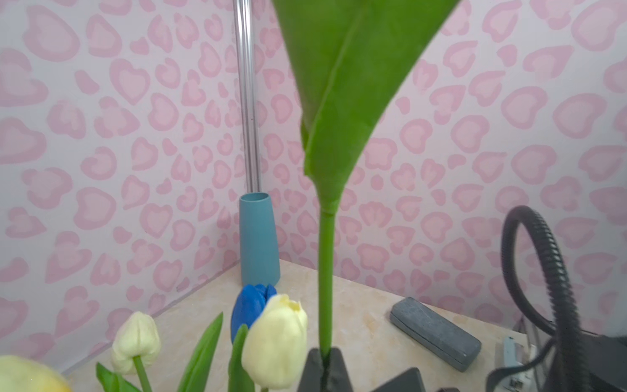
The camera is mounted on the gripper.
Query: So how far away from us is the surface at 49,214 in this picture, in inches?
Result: 18.7 in from the camera.
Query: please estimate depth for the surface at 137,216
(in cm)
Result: 59.9 cm.
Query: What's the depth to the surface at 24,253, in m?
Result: Maybe 0.454 m.
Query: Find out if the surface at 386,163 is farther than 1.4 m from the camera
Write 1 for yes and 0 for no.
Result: 0
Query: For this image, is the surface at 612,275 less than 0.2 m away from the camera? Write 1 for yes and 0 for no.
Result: 0
